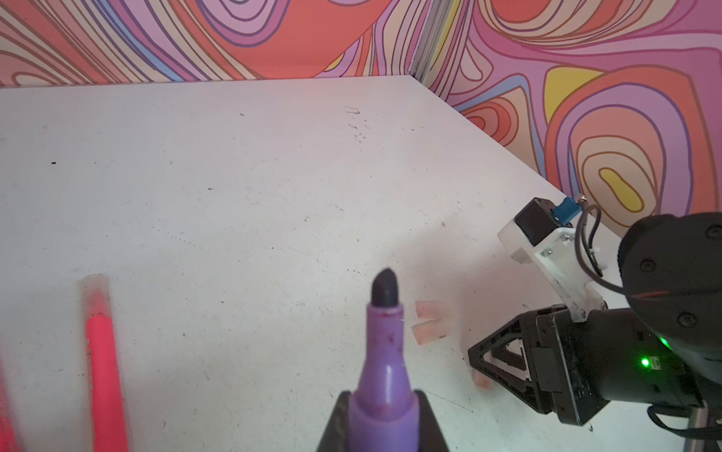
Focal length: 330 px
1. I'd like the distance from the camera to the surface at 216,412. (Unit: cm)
22.8 cm.
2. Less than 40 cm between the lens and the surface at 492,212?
Nope.
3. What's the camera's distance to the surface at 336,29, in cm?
64.3 cm.
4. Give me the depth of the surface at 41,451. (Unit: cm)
19.4 cm.
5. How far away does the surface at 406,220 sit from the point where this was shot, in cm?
42.2 cm.
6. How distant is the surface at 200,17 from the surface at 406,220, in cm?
41.9 cm.
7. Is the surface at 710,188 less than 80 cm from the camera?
Yep.
